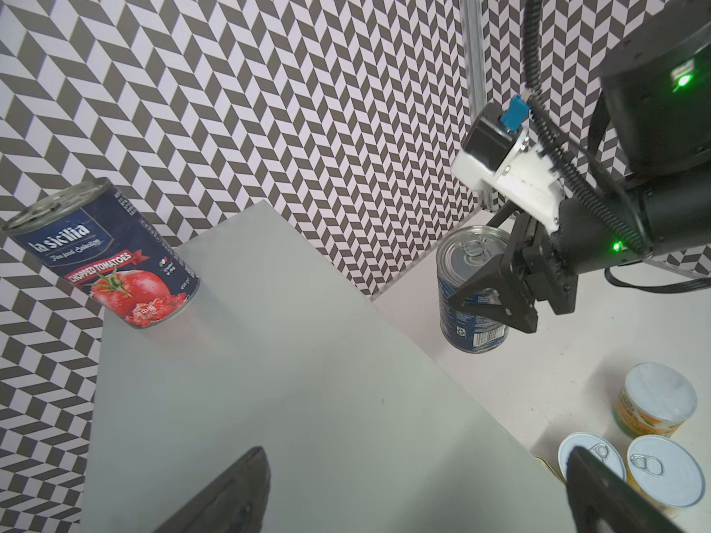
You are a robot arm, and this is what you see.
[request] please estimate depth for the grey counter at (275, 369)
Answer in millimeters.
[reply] 224 millimeters.
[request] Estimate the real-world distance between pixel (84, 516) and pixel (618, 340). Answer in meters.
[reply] 0.678 meters.
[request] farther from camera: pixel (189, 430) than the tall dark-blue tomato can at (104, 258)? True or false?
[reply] False.
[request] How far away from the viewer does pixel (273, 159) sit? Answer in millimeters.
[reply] 580 millimeters.
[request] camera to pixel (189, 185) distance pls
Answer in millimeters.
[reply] 532 millimeters.
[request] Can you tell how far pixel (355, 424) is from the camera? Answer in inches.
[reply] 6.6 inches.
